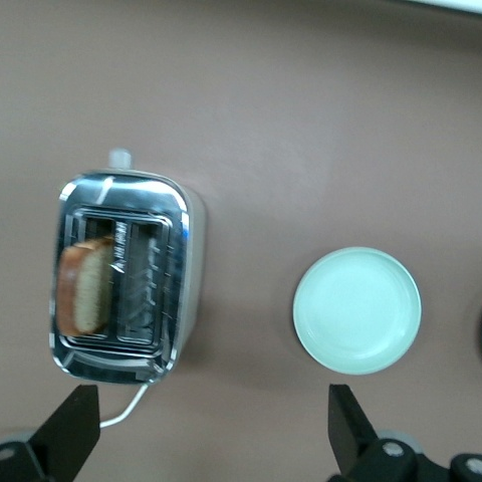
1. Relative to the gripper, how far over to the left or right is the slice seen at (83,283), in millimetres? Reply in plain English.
Probably 156 mm left.
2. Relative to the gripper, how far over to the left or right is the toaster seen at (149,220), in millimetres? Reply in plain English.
Probably 92 mm left.
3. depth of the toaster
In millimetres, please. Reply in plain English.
I'd estimate 438 mm.
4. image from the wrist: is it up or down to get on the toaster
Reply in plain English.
It's up.
